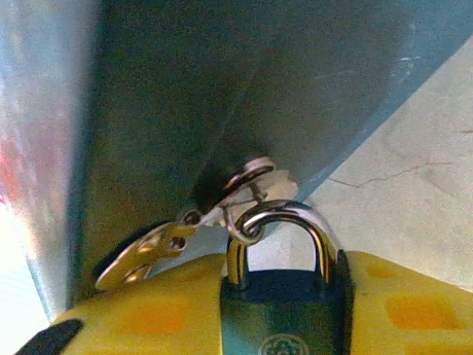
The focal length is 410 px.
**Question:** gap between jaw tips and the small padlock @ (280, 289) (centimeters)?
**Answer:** 1.1 cm

